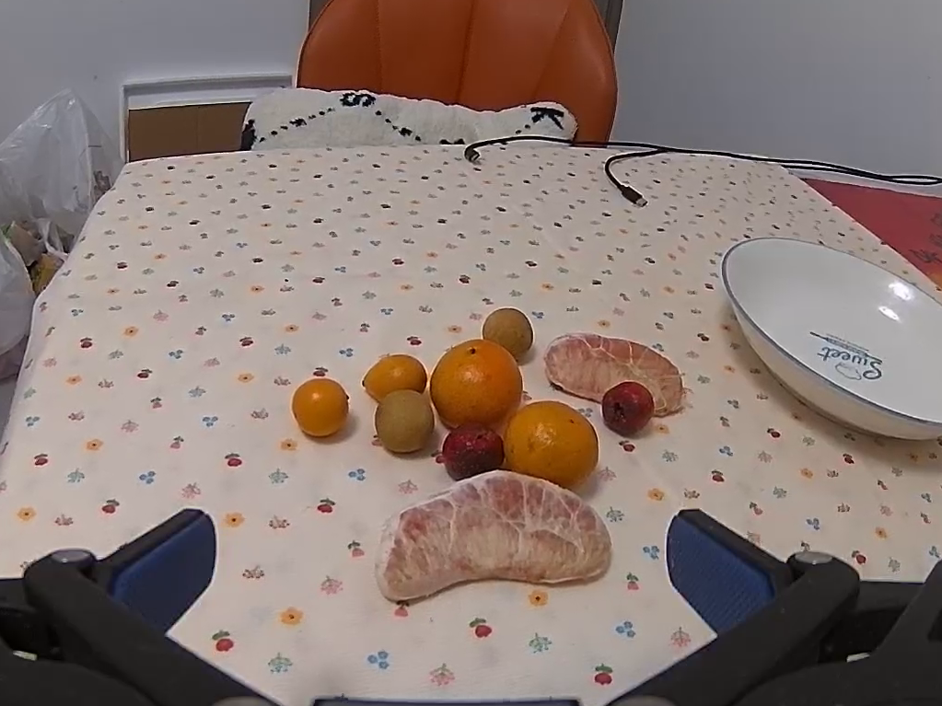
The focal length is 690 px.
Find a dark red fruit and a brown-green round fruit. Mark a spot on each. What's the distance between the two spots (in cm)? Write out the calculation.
Dark red fruit: at (469, 451), depth ≈ 27.5 cm
Brown-green round fruit: at (402, 418), depth ≈ 28.5 cm
Offset across the image ≈ 3.0 cm
Depth offset = 28.5 - 27.5 = 1.0 cm
Total distance = √(offset across the image² + depth offset²) = √(3.0² + 1.0²) = 3.2 cm
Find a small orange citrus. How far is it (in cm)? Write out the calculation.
Position in the image: (320, 405)
Edges: (319, 378), (319, 436)
Size in the image = 436 - 378 = 58 px
Real size ≈ 2.5 cm
Distance from the camera = focal length · real size / size in the image = 690 · 2.5 / 58 = 29.7 cm
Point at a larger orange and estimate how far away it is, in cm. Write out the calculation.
Position in the image: (474, 380)
Edges: (430, 384), (522, 382)
Size in the image = √((522 - 430)² + (384 - 382)²) = 92 px
Real size ≈ 4.0 cm
Distance from the camera = focal length · real size / size in the image = 690 · 4.0 / 92 = 30.0 cm
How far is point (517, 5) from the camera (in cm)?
95.3
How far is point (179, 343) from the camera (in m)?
0.34
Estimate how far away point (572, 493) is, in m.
0.26
